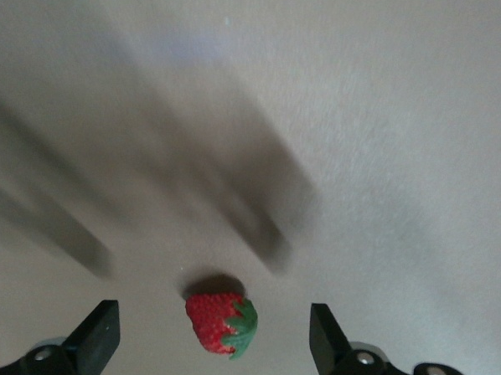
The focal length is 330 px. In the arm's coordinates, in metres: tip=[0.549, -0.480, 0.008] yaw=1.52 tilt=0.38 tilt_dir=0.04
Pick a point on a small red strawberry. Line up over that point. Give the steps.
Small red strawberry: pixel (224, 316)
Going straight down, the gripper lands at: (215, 321)
Offset right in the image ≈ 0.005 m
Offset up in the image ≈ 0.002 m
Image right, in the arm's axes = (cos(yaw), sin(yaw)) = (cos(1.52), sin(1.52)) = (0.051, 0.999)
Image up, in the arm's axes = (-sin(yaw), cos(yaw)) = (-0.999, 0.051)
Move = offset right × image right + offset up × image up = 0.005 × (0.051, 0.999) + 0.002 × (-0.999, 0.051) = (-0.002, 0.005) m
Goal = tip + move = (0.549, -0.480) + (-0.002, 0.005) = (0.547, -0.475) m
Length of the move = √((-0.002)² + 0.005²) = 0.005 m
Lined up before moving (within 0.02 m)? 0.005 < 0.02, so yes
